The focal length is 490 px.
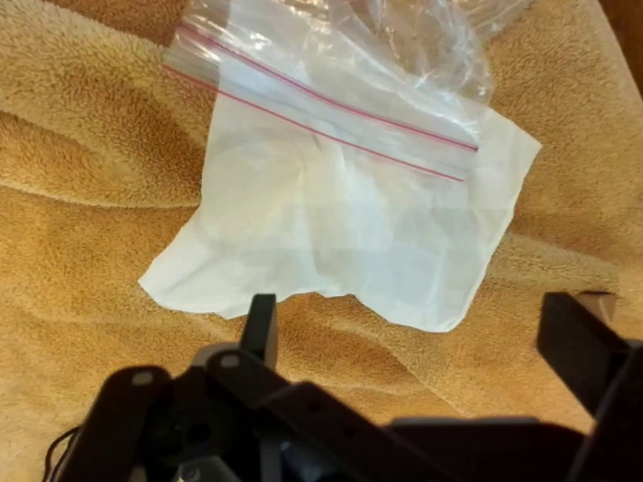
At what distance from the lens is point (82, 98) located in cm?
22.7

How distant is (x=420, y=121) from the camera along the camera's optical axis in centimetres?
25.0

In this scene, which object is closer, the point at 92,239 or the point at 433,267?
the point at 433,267

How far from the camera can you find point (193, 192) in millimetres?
276

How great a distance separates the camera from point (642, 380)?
0.331 ft

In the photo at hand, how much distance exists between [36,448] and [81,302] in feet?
0.54

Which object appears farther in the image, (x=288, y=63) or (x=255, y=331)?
(x=288, y=63)

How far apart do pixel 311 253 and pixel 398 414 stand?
213 mm

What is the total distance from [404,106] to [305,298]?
0.15 metres

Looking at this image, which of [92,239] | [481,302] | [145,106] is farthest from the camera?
[481,302]

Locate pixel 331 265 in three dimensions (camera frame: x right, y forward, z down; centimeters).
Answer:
(0.5, 25.4, 1.3)

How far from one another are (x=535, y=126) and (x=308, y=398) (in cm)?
25.7

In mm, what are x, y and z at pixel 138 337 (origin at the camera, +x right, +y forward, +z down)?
(-130, 349, 69)

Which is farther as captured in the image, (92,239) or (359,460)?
(92,239)

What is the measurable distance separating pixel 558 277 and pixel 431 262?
113mm

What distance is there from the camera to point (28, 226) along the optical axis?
1.005 ft

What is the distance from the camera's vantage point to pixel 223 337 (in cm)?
34.8

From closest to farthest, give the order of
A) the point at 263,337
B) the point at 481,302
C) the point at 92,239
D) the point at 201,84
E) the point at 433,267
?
the point at 263,337
the point at 201,84
the point at 433,267
the point at 92,239
the point at 481,302

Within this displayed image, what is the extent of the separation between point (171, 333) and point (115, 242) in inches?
3.00

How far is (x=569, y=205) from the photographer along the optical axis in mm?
321

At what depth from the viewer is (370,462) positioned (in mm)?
75

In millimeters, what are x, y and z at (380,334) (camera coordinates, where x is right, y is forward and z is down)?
(42, 352, 67)

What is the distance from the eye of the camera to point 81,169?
263 millimetres
